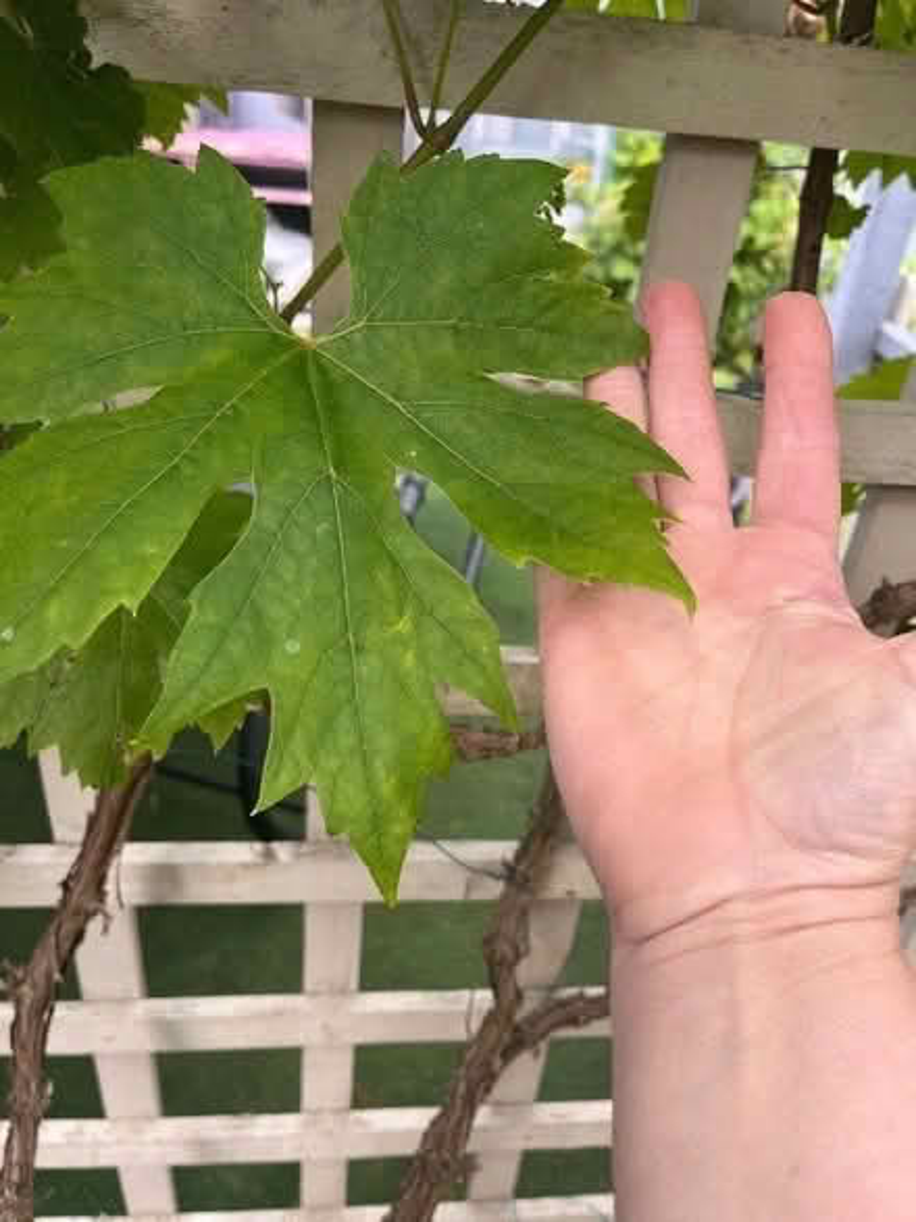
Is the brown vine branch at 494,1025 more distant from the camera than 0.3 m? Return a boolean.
True

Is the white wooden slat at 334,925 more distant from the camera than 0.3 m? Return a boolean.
True

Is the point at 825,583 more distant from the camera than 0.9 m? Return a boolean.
False

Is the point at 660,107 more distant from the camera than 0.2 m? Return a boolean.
True

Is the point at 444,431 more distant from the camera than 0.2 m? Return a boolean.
True

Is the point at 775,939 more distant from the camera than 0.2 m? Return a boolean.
True

